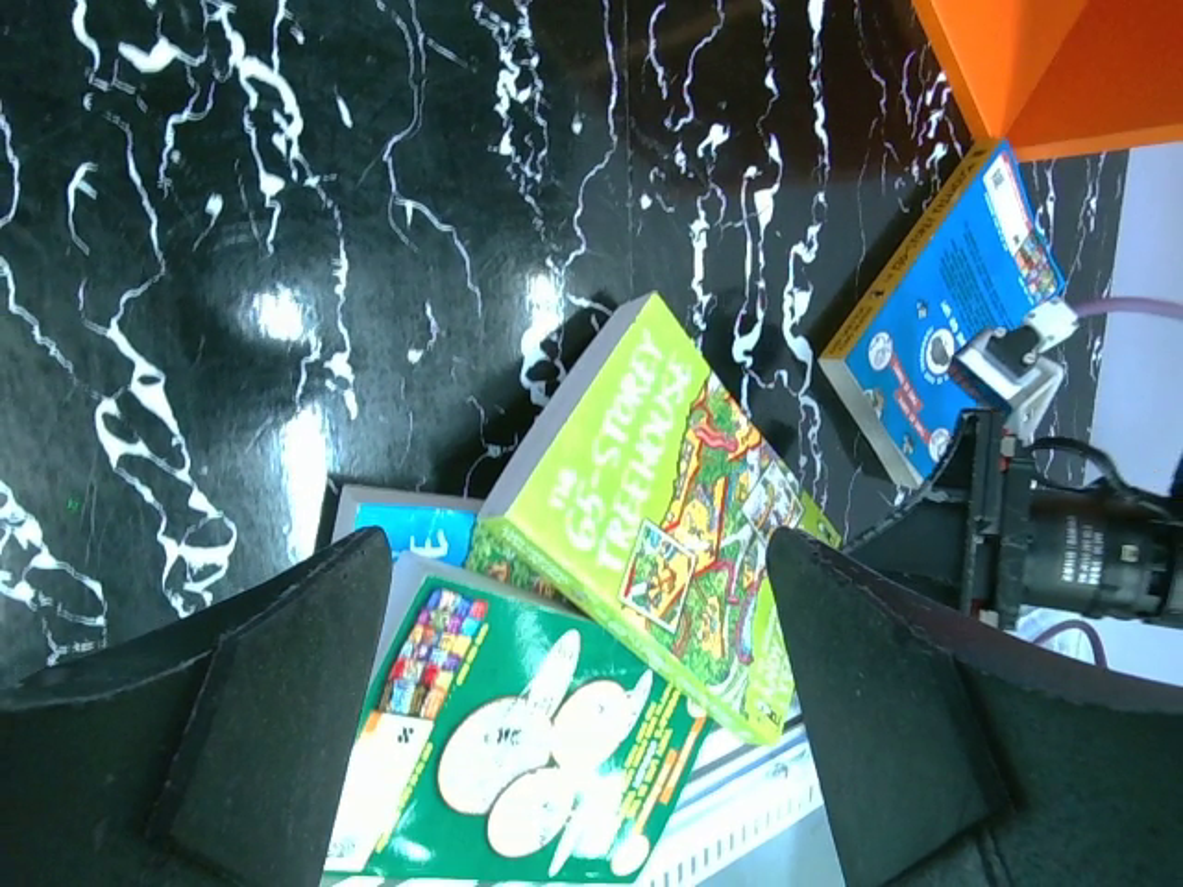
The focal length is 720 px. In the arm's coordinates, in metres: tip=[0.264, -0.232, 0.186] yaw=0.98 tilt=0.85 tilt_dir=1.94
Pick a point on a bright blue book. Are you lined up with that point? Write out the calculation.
Bright blue book: pixel (971, 268)
Where the gripper would land, going straight down: (350, 419)
Gap right in the picture: about 0.397 m
Gap up in the picture: about 0.075 m
Picture right, in the arm's axes = (cos(yaw), sin(yaw)) = (cos(0.98), sin(0.98)) = (0.557, 0.830)
Picture up, in the arm's axes = (-sin(yaw), cos(yaw)) = (-0.830, 0.557)
Move = gap right * picture right + gap up * picture up = 0.397 * (0.557, 0.830) + 0.075 * (-0.830, 0.557) = (0.159, 0.371) m
Goal = tip + move = (0.264, -0.232) + (0.159, 0.371) = (0.423, 0.139) m
Length of the move = sqrt(0.159^2 + 0.371^2) = 0.404 m
Lined up (within 0.02 m)? 0.404 >= 0.02, so no
